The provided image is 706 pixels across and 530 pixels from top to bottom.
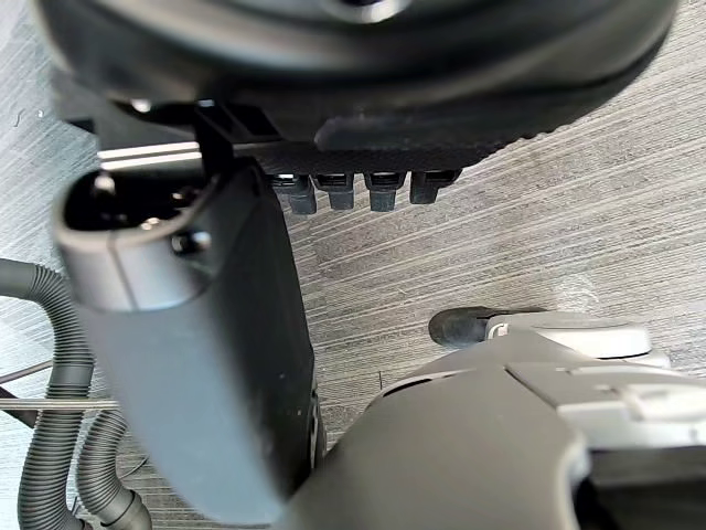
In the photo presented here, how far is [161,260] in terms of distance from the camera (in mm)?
41

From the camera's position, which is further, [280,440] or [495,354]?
[495,354]

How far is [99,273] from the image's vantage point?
4.1cm

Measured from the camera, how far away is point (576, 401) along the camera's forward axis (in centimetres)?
6.8

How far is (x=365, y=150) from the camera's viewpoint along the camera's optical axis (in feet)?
0.270

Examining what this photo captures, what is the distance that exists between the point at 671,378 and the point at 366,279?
0.614m

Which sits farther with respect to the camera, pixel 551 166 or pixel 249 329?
pixel 551 166

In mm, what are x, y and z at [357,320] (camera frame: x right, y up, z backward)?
(-1, -107, -689)

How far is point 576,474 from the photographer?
0.051 m

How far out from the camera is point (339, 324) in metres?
0.705

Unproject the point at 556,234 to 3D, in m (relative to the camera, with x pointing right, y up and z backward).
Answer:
(0.325, 0.056, -0.550)

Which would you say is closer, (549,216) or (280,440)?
(280,440)

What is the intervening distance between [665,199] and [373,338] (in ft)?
1.721

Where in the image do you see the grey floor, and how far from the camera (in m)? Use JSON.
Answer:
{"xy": [553, 220], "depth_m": 0.553}

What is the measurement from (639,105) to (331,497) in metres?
0.704

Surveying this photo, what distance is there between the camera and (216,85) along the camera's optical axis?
4.6 centimetres

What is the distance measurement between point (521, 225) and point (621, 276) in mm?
164

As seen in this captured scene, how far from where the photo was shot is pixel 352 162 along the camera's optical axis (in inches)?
3.52
